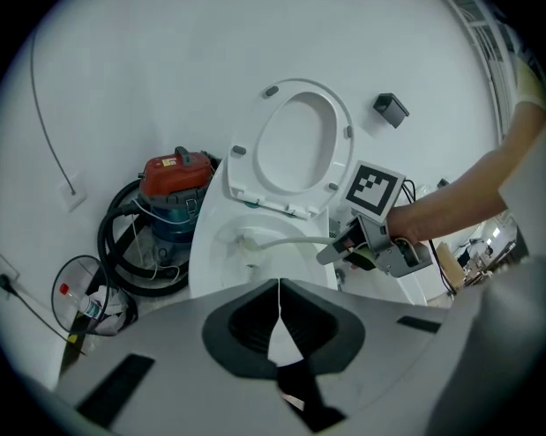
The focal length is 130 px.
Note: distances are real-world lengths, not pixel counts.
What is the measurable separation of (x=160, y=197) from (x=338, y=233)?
966mm

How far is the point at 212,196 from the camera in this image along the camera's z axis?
1.161ft

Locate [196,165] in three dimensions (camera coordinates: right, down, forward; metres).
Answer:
(-0.298, -0.203, 0.456)

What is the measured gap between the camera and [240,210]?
40.4 centimetres

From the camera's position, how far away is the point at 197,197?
0.47 meters

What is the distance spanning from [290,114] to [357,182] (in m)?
0.32

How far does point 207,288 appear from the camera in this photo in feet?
0.71

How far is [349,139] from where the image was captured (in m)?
0.35

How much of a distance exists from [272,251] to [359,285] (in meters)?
0.62

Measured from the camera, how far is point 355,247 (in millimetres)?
177

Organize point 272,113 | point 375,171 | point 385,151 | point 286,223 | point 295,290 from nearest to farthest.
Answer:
point 295,290 → point 375,171 → point 272,113 → point 286,223 → point 385,151

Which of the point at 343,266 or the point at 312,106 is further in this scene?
the point at 343,266

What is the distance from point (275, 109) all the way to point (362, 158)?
27.24 inches

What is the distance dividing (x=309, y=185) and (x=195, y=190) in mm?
419

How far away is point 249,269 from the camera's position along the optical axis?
540 mm

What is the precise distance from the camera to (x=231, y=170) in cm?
36.3

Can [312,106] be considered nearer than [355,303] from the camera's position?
No

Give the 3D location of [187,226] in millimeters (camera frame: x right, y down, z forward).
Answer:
(-359, 38, 506)

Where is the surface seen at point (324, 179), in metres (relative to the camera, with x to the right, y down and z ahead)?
(0.166, -0.126, 0.405)

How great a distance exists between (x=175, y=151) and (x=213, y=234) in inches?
17.25

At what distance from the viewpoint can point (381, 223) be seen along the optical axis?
0.13 m

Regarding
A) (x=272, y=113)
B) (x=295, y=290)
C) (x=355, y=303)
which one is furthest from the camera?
(x=272, y=113)
